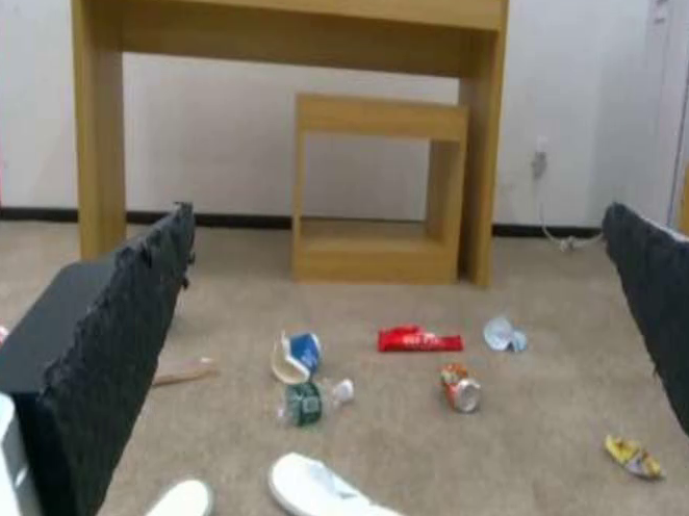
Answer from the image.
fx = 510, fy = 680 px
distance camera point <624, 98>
2.38 m.
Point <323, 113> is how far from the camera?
1.66 m.
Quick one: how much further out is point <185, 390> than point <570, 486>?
0.20 m.
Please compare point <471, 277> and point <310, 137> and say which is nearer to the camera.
Point <471, 277>.
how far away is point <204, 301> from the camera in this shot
1.56 m.
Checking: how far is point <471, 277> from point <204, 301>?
0.93 m.
